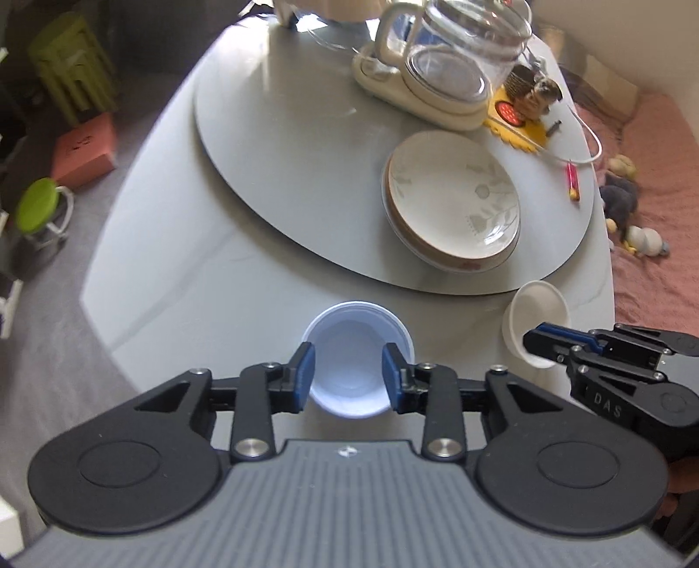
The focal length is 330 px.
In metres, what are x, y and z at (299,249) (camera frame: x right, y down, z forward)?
(-0.059, -0.034, 0.399)

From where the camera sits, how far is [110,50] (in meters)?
1.08

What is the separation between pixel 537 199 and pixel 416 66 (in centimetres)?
28.7

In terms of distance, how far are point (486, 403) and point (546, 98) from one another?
0.60 meters

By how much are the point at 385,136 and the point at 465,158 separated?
0.12m

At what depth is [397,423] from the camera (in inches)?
14.26

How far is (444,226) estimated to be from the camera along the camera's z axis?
389mm

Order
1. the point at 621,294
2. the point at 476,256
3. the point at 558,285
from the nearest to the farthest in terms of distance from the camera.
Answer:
the point at 476,256
the point at 558,285
the point at 621,294

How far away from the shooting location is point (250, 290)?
0.38 m

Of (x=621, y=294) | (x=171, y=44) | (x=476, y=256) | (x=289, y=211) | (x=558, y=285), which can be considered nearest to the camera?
(x=476, y=256)

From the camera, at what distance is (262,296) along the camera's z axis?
0.38 metres

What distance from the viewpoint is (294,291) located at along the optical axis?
1.264 feet

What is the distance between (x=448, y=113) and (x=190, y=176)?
1.272ft

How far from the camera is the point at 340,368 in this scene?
1.216 ft

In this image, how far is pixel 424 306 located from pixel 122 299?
0.39 m

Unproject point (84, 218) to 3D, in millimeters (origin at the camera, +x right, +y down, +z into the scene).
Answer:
(-1172, -263, 1100)

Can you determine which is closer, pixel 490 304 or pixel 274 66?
pixel 490 304

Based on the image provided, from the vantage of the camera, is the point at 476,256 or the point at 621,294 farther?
the point at 621,294

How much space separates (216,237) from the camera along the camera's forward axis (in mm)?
388

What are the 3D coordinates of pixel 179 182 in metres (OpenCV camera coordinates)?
(-0.233, -0.131, 0.400)

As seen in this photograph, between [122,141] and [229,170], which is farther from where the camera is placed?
[122,141]

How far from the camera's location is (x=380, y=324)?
0.36 m

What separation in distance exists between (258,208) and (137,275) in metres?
0.18
